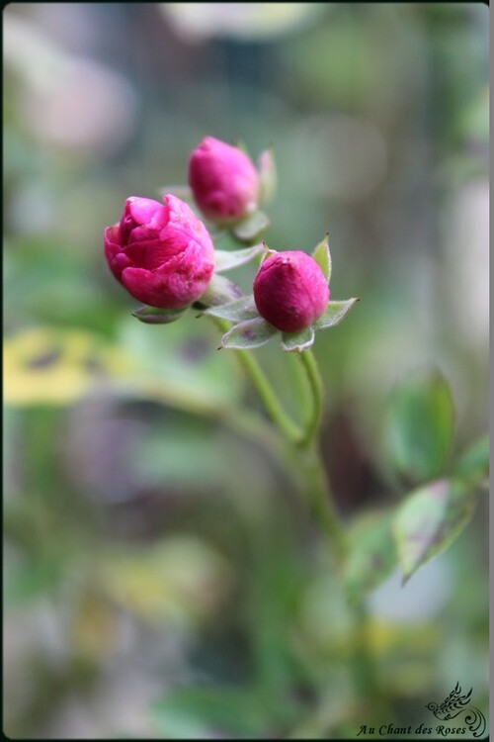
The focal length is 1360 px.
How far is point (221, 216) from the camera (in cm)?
32.5
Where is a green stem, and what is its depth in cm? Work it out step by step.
Position in the image: (316, 490)
Edges: (224, 321), (375, 692)
Size in the image = sqrt((375 - 224)**2 + (692 - 321)**2) = 401 px
True size ~ 9.8 cm
Distance from the camera = focal length * true size / size in the image = 1360 * 9.8 / 401 = 33.2 cm
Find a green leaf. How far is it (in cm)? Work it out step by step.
Position in the image: (420, 426)
Edges: (414, 480), (427, 373)
Size in the image = sqrt((427 - 414)**2 + (480 - 373)**2) = 108 px
True size ~ 2.7 cm
Distance from the camera = focal length * true size / size in the image = 1360 * 2.7 / 108 = 34.0 cm
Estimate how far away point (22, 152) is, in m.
0.476
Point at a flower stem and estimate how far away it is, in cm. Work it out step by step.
Position in the image: (264, 390)
Edges: (215, 317), (296, 440)
Size in the image = sqrt((296 - 215)**2 + (440 - 317)**2) = 147 px
True size ~ 3.4 cm
Distance from the camera = focal length * true size / size in the image = 1360 * 3.4 / 147 = 31.5 cm
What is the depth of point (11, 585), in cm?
43.8
